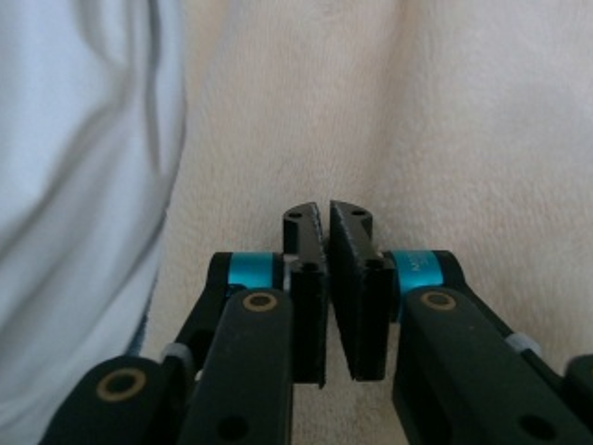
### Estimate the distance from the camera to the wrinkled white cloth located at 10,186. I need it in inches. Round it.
6

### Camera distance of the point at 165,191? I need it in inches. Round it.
7

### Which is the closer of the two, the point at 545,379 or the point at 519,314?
point at 545,379

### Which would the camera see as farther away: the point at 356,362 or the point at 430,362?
point at 356,362

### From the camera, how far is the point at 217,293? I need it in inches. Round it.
3

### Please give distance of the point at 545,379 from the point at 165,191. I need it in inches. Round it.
6

